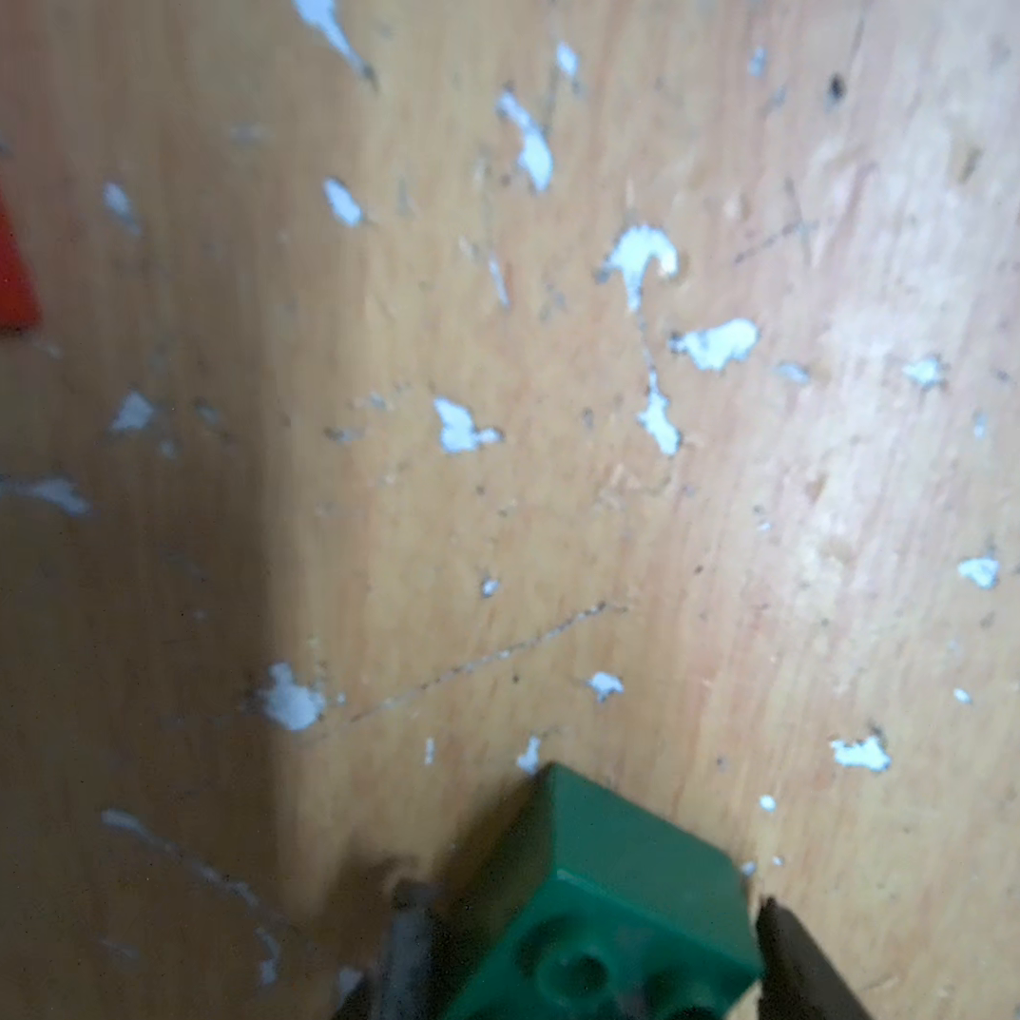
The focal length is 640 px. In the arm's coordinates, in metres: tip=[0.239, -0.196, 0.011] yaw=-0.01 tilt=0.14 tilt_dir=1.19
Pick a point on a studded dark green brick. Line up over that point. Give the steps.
Studded dark green brick: at (599, 964)
Where the gripper would land: (587, 940)
Gap right in the picture ≈ 0.001 m
Gap up in the picture ≈ 0.010 m (measured parallel to the ground, though from here the point appears below the landing spot)
Picture right, in the arm's axes = (cos(yaw), sin(yaw)) = (cos(-0.01), sin(-0.01)) = (1.000, -0.010)
Picture up, in the arm's axes = (-sin(yaw), cos(yaw)) = (0.010, 1.000)
Move = gap right × picture right + gap up × picture up = 0.001 × (1.000, -0.010) + 0.010 × (0.010, 1.000) = (0.001, 0.010) m
Goal = tip + move = (0.239, -0.196) + (0.001, 0.010) = (0.240, -0.186) m
Distance to move = √(0.001² + 0.010²) = 0.010 m
Lined up before the move (within 0.02 m)? 0.010 < 0.02, so yes
